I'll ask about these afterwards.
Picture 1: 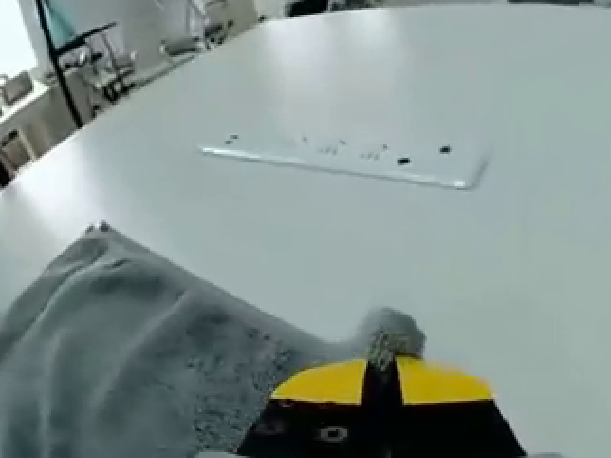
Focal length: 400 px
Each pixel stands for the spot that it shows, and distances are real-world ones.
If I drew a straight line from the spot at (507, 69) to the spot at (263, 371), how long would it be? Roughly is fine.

400 mm

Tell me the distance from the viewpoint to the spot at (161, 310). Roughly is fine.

244 mm

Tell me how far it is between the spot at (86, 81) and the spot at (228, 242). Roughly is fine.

2168 mm

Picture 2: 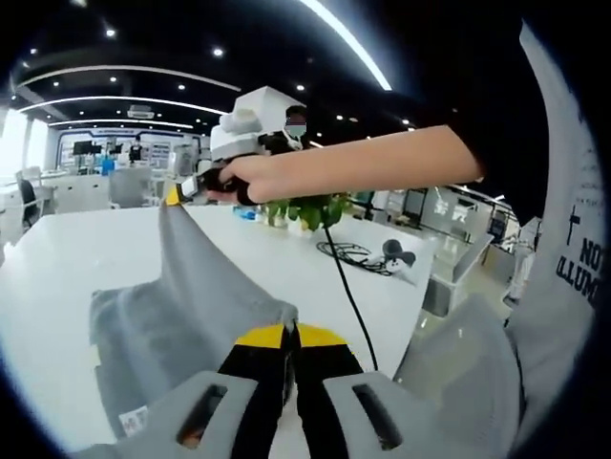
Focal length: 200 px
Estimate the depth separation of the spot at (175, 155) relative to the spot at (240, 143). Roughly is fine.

2687 mm

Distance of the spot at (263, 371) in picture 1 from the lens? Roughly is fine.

192 mm

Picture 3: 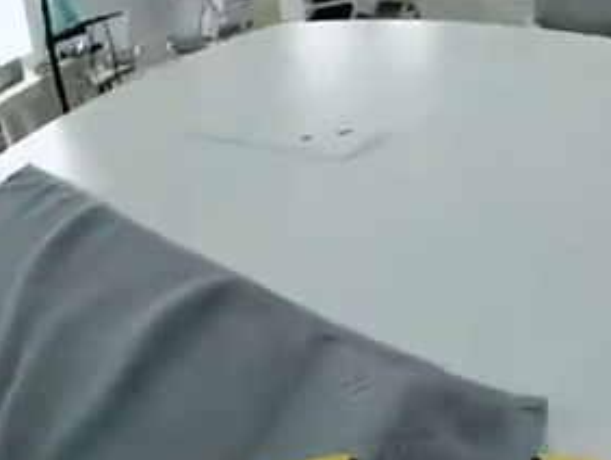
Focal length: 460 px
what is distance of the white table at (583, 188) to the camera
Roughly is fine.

266 mm

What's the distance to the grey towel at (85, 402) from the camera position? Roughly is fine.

205 mm

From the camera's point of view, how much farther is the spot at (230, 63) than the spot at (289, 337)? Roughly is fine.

578 mm

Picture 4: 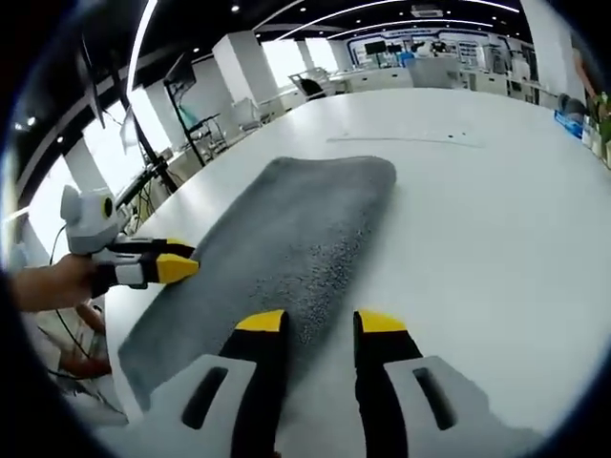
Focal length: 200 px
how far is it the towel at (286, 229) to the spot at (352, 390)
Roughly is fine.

143 mm

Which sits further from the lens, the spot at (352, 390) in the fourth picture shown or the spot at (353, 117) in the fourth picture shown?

The spot at (353, 117) in the fourth picture shown

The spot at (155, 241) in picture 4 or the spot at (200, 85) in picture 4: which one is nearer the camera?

The spot at (155, 241) in picture 4

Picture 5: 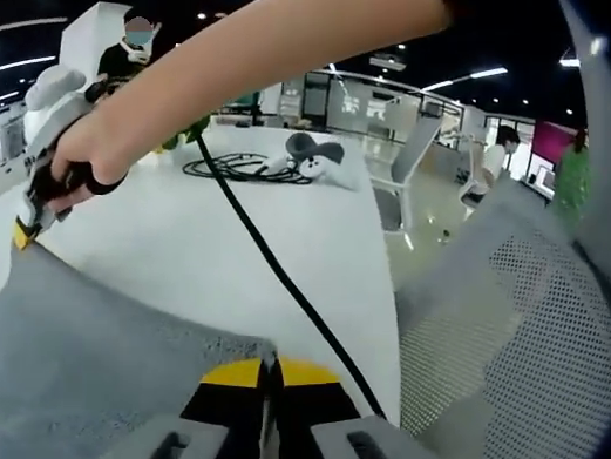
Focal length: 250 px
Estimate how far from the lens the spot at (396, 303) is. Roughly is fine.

255 mm

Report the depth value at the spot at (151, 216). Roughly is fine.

331 mm

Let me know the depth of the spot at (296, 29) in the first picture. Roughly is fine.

818 mm

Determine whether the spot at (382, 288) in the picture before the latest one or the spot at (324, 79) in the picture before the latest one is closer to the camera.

The spot at (382, 288) in the picture before the latest one

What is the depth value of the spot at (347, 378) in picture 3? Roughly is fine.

188 mm

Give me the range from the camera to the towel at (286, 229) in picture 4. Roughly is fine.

185 mm

